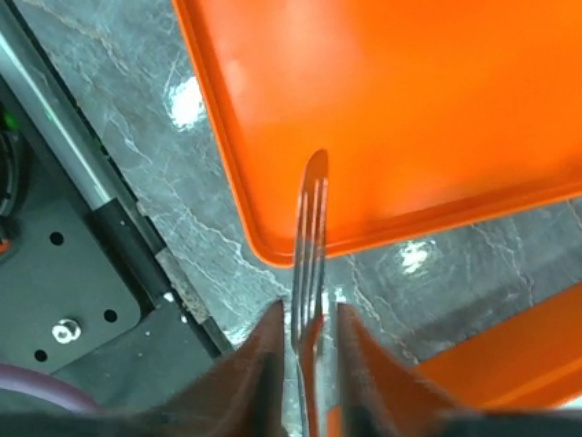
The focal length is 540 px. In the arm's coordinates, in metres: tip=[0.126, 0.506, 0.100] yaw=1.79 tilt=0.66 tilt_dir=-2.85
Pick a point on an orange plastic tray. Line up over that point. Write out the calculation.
Orange plastic tray: at (482, 63)
Where the gripper would land: (322, 255)
Gap right in the image ≈ 0.062 m
Gap up in the image ≈ 0.075 m
Image right, in the arm's axes = (cos(yaw), sin(yaw)) = (cos(1.79), sin(1.79)) = (-0.217, 0.976)
Image up, in the arm's axes = (-sin(yaw), cos(yaw)) = (-0.976, -0.217)
Move = gap right · image right + gap up · image up = 0.062 · (-0.217, 0.976) + 0.075 · (-0.976, -0.217) = (-0.087, 0.044) m
Goal = tip + move = (0.126, 0.506) + (-0.087, 0.044) = (0.039, 0.550) m
Length of the move = √((-0.087)² + 0.044²) = 0.097 m
Lined up before moving (within 0.02 m)? 0.097 ≥ 0.02, so no
